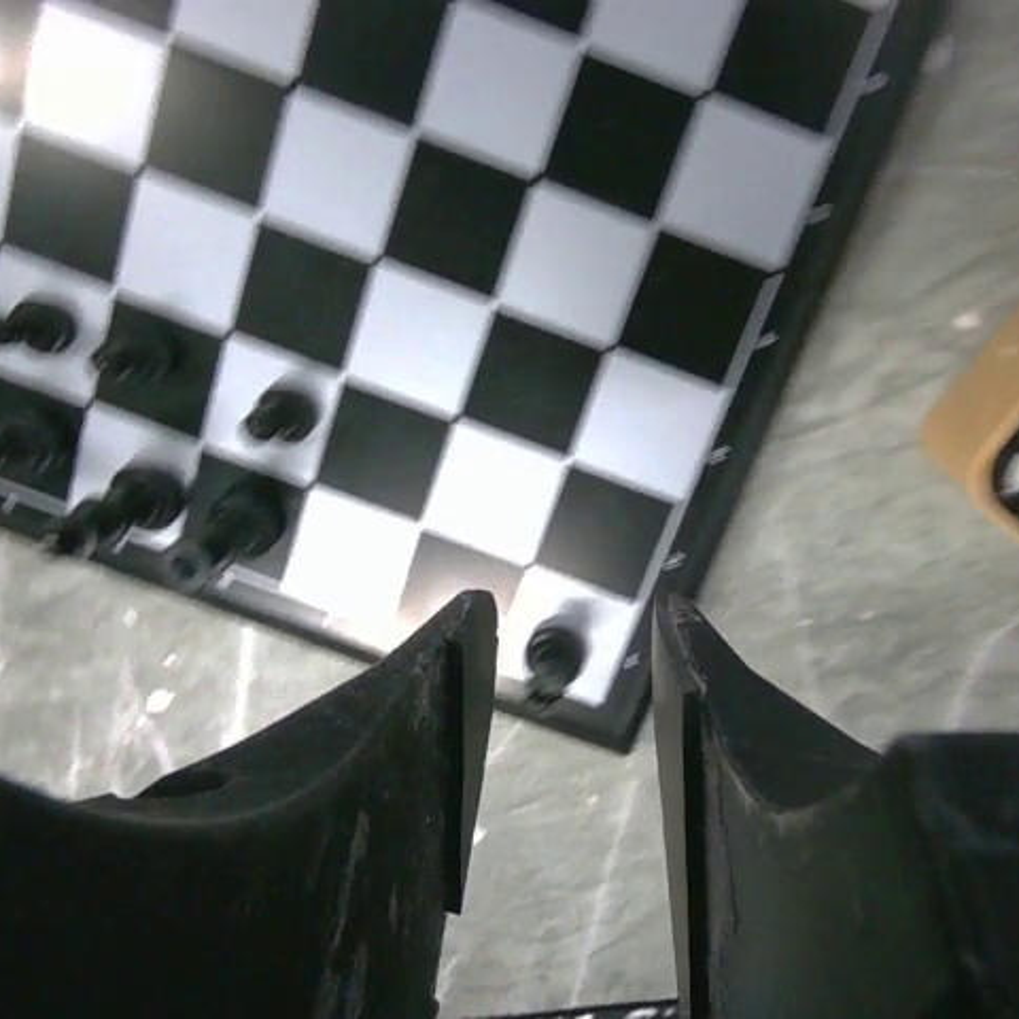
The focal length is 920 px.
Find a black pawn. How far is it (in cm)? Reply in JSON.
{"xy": [145, 497], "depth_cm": 24.4}
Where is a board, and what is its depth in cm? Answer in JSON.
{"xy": [463, 221], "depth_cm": 23.0}
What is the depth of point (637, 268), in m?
0.231
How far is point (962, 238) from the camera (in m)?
0.241
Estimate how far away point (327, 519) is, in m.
0.252
